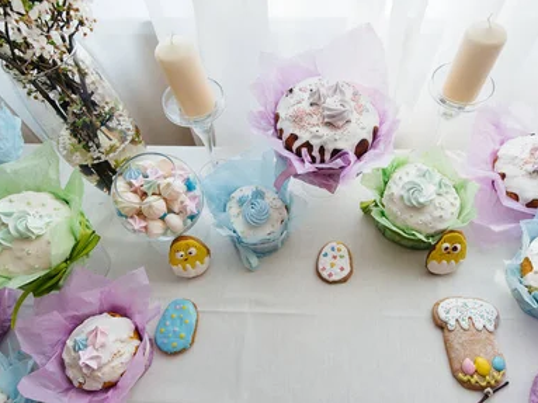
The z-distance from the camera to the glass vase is 0.612 m.
